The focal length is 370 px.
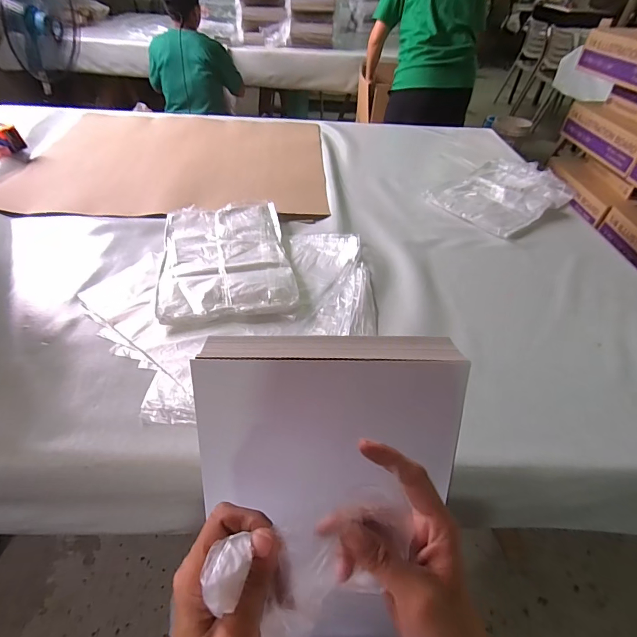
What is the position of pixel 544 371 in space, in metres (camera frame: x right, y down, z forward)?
(0.341, 0.081, 0.575)

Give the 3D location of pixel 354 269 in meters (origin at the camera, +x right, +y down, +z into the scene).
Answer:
(0.065, -0.088, 0.692)

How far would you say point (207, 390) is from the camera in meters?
0.34

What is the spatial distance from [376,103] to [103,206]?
4.886 ft

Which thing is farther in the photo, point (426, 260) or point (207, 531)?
point (426, 260)

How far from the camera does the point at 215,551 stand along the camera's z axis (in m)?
0.20

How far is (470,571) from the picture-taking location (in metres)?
1.02

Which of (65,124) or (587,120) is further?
(587,120)

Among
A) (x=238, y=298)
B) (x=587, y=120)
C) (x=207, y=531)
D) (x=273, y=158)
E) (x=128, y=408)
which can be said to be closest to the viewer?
(x=207, y=531)

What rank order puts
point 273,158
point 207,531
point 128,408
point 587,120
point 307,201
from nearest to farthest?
point 207,531
point 128,408
point 307,201
point 273,158
point 587,120

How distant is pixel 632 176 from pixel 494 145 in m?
0.59

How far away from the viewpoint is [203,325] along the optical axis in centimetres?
58.0

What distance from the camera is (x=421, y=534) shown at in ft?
0.77

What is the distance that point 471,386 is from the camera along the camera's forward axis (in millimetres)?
536

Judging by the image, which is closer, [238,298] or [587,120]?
[238,298]

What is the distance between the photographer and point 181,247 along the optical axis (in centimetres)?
70.5

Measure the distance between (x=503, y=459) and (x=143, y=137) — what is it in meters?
1.18

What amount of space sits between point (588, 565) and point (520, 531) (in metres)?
0.21

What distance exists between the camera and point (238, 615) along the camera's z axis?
0.626ft

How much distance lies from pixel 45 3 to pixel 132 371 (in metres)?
1.99

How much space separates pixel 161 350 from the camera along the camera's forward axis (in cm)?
54.3

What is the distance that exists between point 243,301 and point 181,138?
2.423ft

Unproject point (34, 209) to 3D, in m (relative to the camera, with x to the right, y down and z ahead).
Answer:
(-0.614, -0.233, 0.790)
